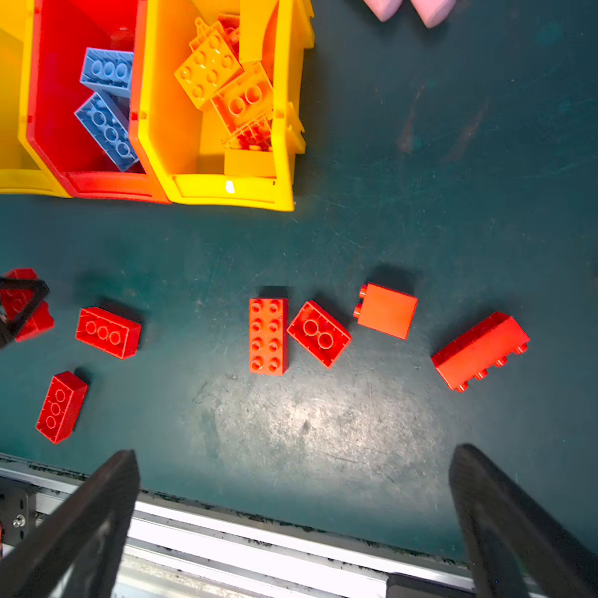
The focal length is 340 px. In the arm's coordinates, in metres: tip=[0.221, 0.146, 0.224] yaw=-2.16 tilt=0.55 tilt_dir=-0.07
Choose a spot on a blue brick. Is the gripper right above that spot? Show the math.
Blue brick: pixel (105, 75)
Where the gripper would land: (344, 345)
Error right in the picture ≈ -0.214 m
Error up in the picture ≈ 0.226 m
Picture right, in the arm's axes = (cos(yaw), sin(yaw)) = (cos(-2.16), sin(-2.16)) = (-0.556, -0.831)
Picture up, in the arm's axes = (-sin(yaw), cos(yaw)) = (0.831, -0.556)
Move = error right × picture right + error up × picture up = -0.214 × (-0.556, -0.831) + 0.226 × (0.831, -0.556) = (0.307, 0.052) m
New position = tip + move = (0.221, 0.146) + (0.307, 0.052) = (0.528, 0.198) m
Length of the move = √(0.307² + 0.052²) = 0.311 m
Lined up (within 0.02 m)? 0.311 ≥ 0.02, so no
